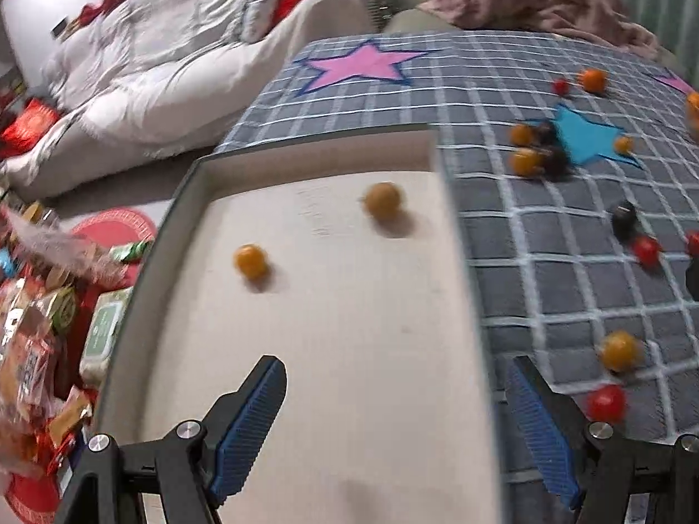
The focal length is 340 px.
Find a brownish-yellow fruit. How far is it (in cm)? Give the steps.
Pixel: (382, 201)
Endpoints: (369, 187), (398, 216)
Size in the image = sqrt((398 - 369)^2 + (216 - 187)^2) = 41 px
True size: about 2.7 cm
Depth = focal length * true size / size in the image = 340 * 2.7 / 41 = 22.4 cm
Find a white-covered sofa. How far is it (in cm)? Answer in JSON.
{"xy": [170, 73], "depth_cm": 92.4}
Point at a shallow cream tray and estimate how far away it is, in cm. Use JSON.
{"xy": [200, 179], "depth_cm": 25.7}
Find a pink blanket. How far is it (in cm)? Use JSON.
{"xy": [547, 1], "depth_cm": 68.6}
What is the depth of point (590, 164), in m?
0.262
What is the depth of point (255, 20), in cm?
84.6
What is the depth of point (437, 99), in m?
0.344
